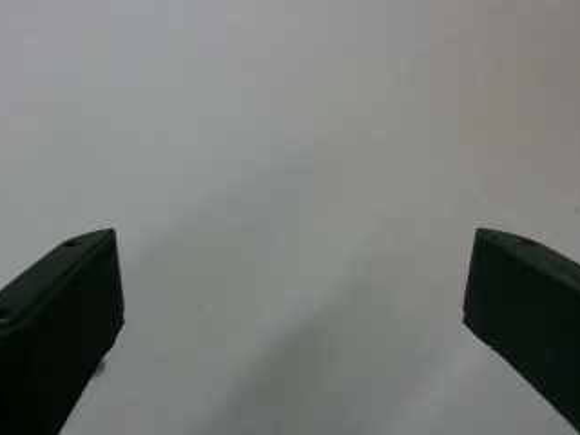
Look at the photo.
Measured from the camera, point (419, 133) is 20 cm away.
Between point (372, 372) and point (80, 28), the one more in the foreground is point (372, 372).
Comparing point (144, 301) and point (111, 104), the more distant object is point (111, 104).
When point (236, 367) and point (111, 69) are compared by distance to the camera, the closer is point (236, 367).
As the crow flies, point (111, 104) to point (80, 28) is 10 cm.
